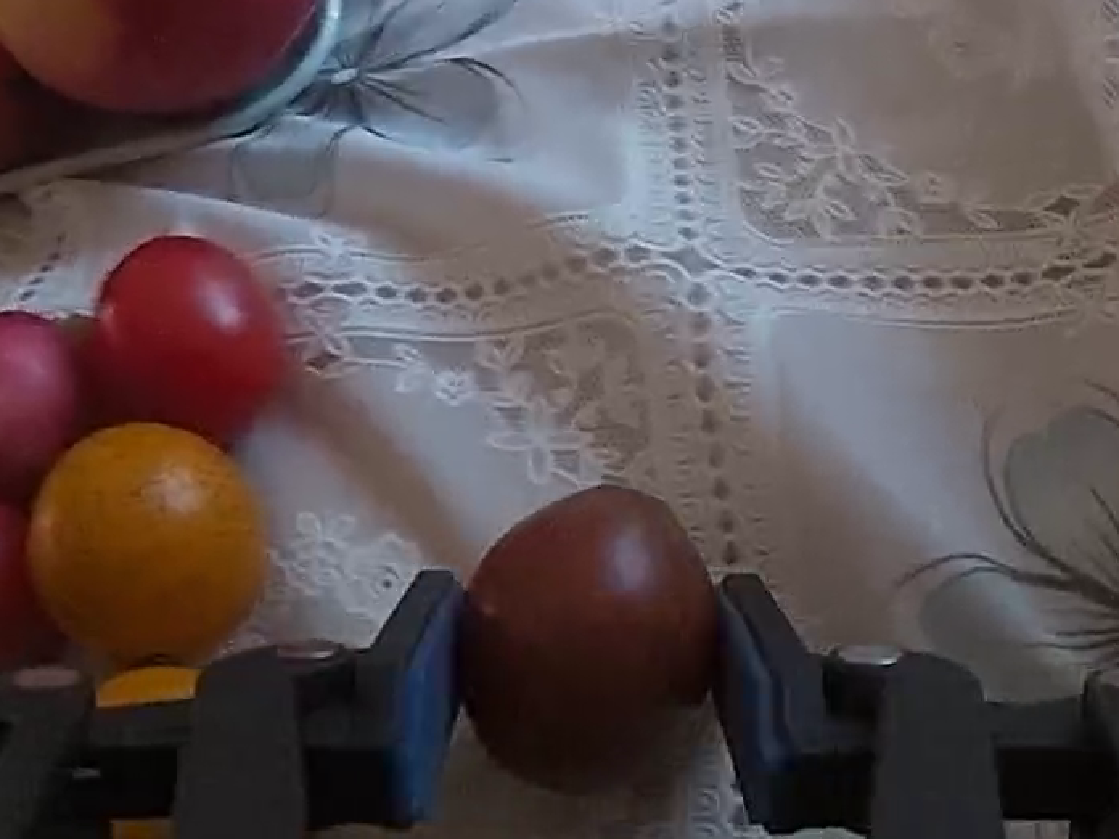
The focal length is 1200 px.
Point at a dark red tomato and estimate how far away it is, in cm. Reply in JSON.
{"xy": [587, 621], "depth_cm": 12.2}
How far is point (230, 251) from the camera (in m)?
0.215
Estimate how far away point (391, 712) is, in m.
0.097
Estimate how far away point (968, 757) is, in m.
0.077
